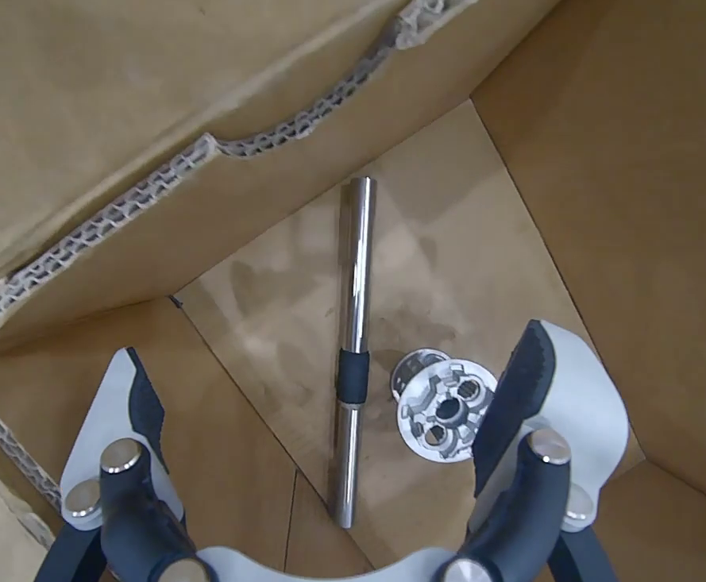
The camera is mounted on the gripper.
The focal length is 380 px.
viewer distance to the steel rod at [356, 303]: 0.26 m
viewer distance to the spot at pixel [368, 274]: 0.26 m
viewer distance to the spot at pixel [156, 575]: 0.06 m
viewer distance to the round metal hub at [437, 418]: 0.24 m
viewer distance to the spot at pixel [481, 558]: 0.06 m
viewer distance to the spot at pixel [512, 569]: 0.06 m
